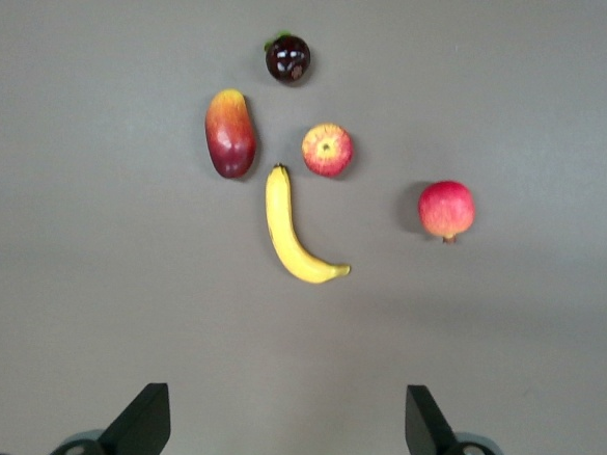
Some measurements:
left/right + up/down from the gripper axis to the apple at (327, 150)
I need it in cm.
3cm right, 17cm up
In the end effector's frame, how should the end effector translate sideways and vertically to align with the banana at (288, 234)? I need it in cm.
2cm left, 5cm up
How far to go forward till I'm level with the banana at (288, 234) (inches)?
17in
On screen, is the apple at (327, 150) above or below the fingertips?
Above
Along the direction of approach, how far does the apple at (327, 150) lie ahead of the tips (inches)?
15in
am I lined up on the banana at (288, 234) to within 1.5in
No
